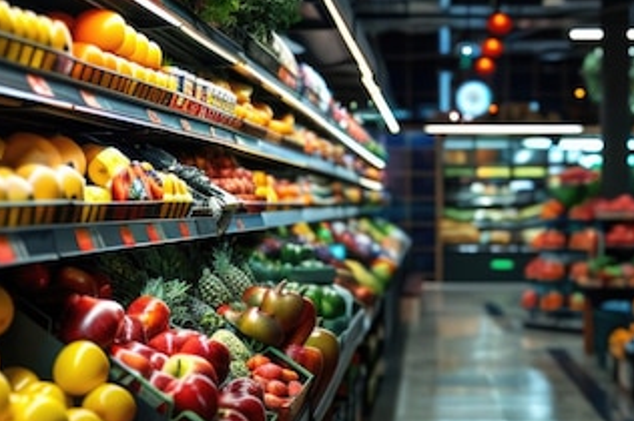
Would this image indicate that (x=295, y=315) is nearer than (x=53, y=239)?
No

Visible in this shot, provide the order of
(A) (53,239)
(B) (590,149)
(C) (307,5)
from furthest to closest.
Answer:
(B) (590,149) → (C) (307,5) → (A) (53,239)

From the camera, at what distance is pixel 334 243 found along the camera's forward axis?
979 centimetres

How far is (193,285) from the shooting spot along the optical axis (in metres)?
4.75

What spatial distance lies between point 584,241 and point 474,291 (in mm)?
6975

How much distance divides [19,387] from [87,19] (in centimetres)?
129

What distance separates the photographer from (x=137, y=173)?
11.3 feet

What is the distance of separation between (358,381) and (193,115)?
10.7ft

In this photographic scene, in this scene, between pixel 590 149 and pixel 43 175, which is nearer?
pixel 43 175

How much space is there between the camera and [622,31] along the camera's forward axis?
15000 mm

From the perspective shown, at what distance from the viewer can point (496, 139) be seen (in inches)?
941

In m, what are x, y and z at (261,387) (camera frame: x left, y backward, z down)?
(0.16, -3.53, 0.51)

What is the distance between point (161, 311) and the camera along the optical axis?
3.57 metres

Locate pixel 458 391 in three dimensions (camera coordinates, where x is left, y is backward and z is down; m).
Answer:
(-1.16, -9.93, 1.48)

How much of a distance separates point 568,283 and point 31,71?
13.4 meters

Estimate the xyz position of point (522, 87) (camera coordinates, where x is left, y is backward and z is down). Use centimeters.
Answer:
(-411, -2410, -247)

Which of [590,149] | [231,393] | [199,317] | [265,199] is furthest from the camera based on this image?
[590,149]

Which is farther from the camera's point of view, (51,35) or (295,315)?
(295,315)

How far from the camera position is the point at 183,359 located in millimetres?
3208

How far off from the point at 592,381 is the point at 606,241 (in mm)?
2763

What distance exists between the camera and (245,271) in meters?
5.47

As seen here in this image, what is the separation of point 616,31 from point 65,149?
42.0 feet

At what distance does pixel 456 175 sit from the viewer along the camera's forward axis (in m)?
24.0
